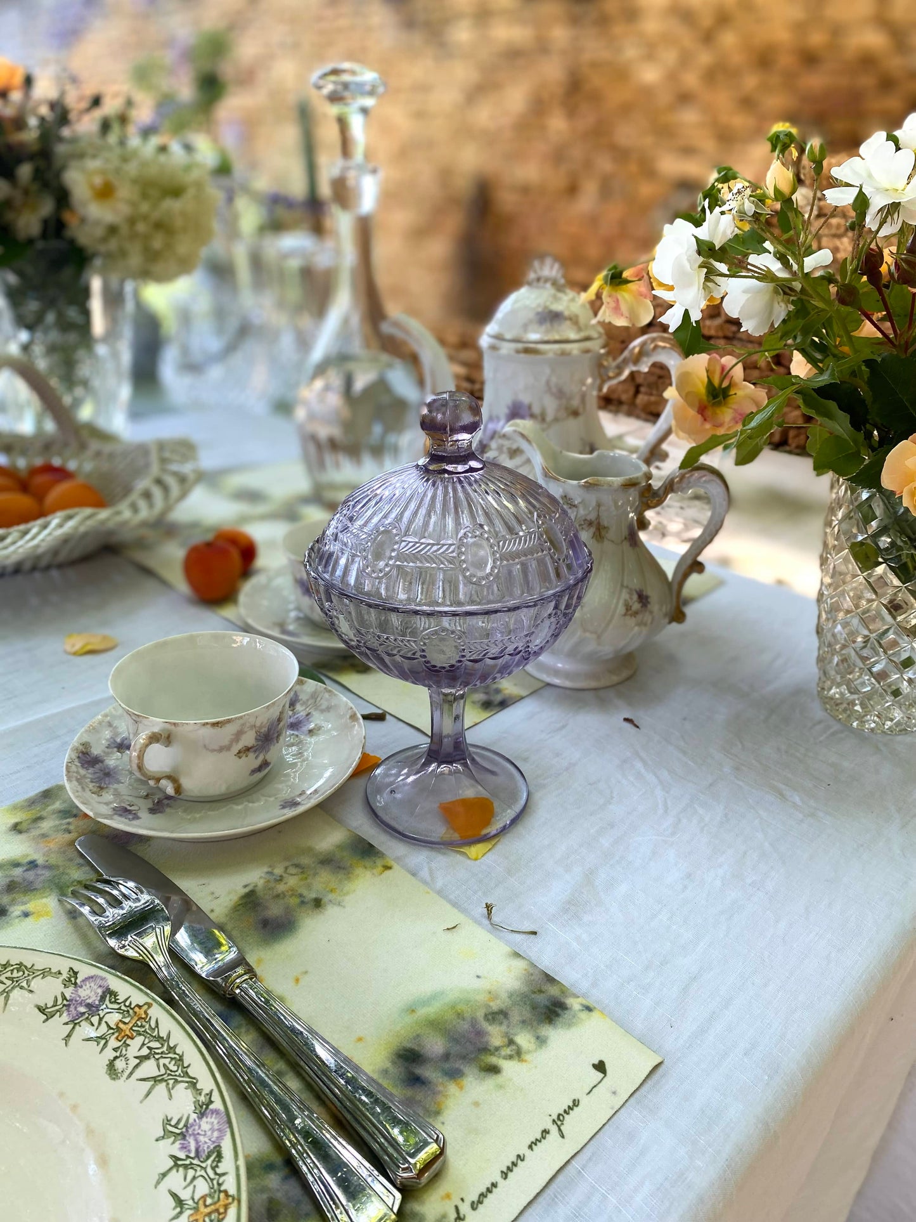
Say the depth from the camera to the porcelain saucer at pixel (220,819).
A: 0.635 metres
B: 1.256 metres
A

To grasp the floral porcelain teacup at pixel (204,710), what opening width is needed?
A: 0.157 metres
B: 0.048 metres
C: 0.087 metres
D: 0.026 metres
C

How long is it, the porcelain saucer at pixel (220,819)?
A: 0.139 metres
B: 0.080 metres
A

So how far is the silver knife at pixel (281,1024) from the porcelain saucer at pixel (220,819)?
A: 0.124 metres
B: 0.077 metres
A

